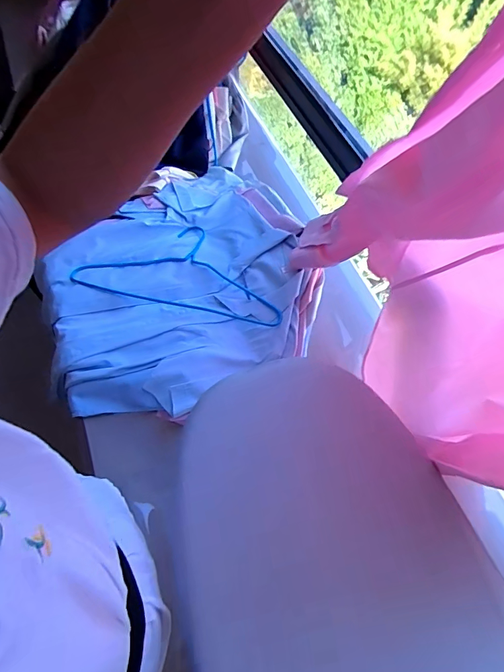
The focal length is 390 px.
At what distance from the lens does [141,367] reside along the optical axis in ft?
2.187

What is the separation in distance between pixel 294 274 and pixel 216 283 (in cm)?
16.3

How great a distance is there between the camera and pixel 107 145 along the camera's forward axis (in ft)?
0.753

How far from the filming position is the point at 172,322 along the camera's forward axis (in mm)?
715

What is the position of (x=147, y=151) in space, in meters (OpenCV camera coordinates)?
(-0.064, -0.112, 0.236)

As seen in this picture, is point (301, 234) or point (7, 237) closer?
point (7, 237)

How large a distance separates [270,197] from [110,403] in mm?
535

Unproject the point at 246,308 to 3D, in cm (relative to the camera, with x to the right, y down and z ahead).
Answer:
(-1.1, -5.2, 73.0)

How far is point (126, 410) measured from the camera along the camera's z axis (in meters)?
0.670

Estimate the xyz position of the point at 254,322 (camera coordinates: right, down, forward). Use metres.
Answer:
(0.006, -0.025, 0.716)

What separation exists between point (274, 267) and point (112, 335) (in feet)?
1.083

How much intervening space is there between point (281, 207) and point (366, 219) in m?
0.327

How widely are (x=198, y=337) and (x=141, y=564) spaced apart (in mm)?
370

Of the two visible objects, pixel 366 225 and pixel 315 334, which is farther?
pixel 315 334

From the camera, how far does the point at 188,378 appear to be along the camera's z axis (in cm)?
65.7

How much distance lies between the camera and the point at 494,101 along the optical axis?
0.289m

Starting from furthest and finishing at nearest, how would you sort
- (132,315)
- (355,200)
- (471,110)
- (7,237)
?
(132,315)
(355,200)
(471,110)
(7,237)

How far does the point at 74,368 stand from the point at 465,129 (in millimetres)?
662

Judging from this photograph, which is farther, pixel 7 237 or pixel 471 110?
pixel 471 110

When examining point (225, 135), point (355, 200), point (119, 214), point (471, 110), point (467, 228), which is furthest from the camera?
point (225, 135)

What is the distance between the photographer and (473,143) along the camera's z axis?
331 millimetres

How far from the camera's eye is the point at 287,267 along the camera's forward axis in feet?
2.353

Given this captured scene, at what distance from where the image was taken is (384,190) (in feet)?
1.549
